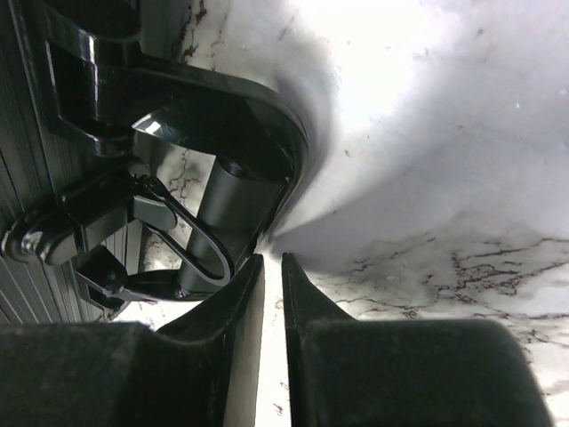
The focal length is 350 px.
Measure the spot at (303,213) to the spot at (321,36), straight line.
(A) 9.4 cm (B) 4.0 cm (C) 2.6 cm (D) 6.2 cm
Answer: D
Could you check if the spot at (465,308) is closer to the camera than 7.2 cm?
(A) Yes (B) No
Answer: B
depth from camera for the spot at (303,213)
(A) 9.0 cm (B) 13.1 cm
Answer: B
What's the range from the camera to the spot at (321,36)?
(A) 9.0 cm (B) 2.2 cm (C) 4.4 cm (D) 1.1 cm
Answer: A
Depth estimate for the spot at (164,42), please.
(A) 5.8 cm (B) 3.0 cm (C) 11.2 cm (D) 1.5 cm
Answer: C
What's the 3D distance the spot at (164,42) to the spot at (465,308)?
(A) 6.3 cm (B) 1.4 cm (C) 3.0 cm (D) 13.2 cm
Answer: D
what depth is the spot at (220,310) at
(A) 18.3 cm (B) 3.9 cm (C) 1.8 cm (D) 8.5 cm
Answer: D
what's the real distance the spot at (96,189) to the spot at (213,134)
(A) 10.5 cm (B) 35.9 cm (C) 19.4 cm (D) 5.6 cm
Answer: D
